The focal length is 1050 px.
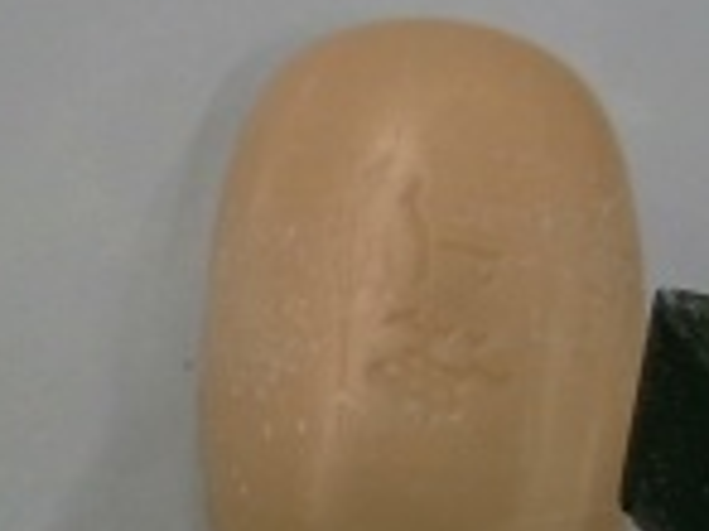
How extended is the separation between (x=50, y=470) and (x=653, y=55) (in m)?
0.117

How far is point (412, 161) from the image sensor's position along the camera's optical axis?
0.144 metres

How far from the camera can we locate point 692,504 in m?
0.101

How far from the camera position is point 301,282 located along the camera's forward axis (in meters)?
0.137

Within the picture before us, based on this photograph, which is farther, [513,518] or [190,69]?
[190,69]

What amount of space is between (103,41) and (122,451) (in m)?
0.068

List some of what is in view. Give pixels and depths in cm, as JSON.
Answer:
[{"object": "soap", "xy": [422, 349], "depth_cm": 13.5}]

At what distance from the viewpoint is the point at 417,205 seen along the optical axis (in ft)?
0.464

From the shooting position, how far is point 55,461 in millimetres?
148

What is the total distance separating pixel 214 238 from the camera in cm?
14.8

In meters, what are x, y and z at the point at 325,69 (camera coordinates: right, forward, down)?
(-0.005, 0.153, -0.027)

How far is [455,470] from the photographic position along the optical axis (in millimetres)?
131

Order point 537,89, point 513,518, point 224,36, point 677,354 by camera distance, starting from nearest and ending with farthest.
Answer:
point 677,354 < point 513,518 < point 537,89 < point 224,36

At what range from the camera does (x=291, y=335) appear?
0.442ft

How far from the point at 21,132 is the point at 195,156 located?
2.8cm

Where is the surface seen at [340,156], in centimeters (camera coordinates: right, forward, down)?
(-0.3, 14.4, -1.4)

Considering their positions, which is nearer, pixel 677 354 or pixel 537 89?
pixel 677 354

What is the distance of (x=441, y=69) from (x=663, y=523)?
0.072m
